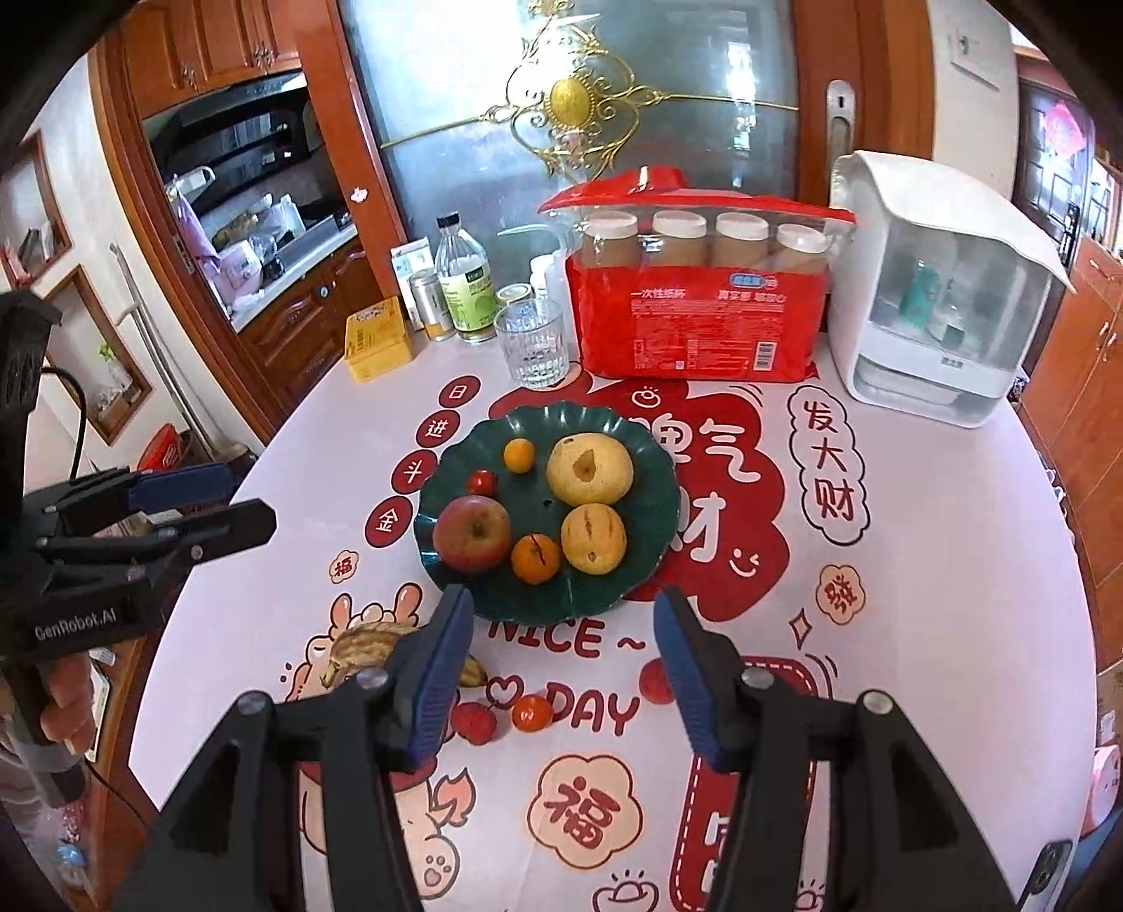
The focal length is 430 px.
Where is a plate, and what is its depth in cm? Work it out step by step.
Location: (649, 508)
Endpoints: (417, 543), (677, 483)
Apparent size = sqrt((677 - 417)^2 + (543 - 483)^2) = 267 px
Real size ≈ 23.8 cm
Depth = focal length * real size / apparent size = 430 * 23.8 / 267 = 38.3 cm
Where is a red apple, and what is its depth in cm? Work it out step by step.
Location: (474, 527)
Endpoints: (433, 534), (511, 534)
Apparent size = 511 - 433 = 78 px
Real size ≈ 6.3 cm
Depth = focal length * real size / apparent size = 430 * 6.3 / 78 = 34.7 cm
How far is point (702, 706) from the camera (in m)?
0.077
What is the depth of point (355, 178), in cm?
49.9
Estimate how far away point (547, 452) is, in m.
0.433
